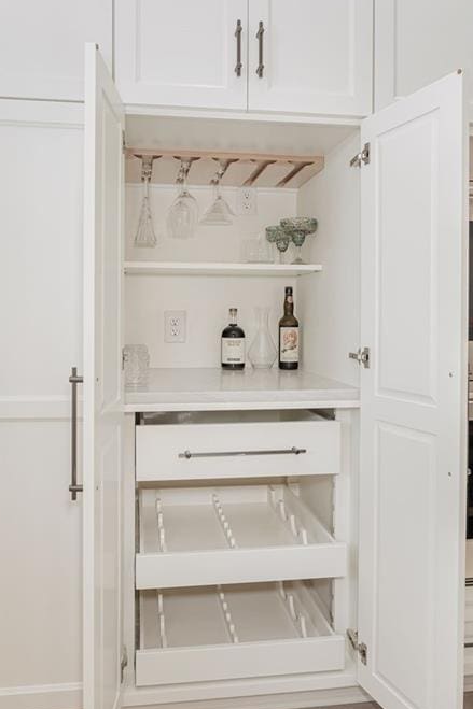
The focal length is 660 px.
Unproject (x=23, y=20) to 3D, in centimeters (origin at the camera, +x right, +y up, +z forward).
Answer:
(-56, 88, 177)

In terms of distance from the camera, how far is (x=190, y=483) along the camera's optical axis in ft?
8.49

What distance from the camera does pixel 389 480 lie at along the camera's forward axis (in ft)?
5.87

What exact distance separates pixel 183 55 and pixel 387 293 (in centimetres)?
87

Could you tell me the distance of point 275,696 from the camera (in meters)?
2.01

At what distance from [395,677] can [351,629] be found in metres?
0.28

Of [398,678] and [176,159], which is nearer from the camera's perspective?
[398,678]

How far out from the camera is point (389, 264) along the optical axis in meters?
1.78

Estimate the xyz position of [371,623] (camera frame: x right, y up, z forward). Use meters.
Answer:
(0.39, -0.77, 1.88)

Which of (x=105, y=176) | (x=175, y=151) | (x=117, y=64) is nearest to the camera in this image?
(x=105, y=176)

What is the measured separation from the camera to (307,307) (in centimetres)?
254

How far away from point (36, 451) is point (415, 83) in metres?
1.52

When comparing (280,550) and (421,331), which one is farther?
(280,550)

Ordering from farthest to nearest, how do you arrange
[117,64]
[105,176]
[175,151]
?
[175,151] > [117,64] > [105,176]

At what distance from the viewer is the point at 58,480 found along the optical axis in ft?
5.98

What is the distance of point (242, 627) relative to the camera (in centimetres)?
214

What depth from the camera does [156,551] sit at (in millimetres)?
2007

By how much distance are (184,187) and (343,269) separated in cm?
68

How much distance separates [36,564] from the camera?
71.6 inches

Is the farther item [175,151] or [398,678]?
[175,151]

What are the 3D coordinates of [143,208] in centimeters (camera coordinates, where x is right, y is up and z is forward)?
(-33, 52, 236)

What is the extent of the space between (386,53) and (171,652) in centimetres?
185

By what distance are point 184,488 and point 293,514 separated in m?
0.47
